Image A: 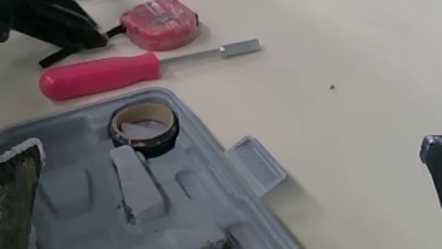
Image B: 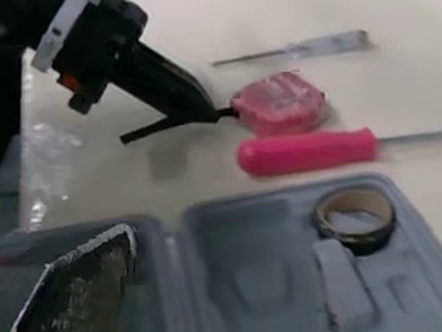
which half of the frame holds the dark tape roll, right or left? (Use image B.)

right

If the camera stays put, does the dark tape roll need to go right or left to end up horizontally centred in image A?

right

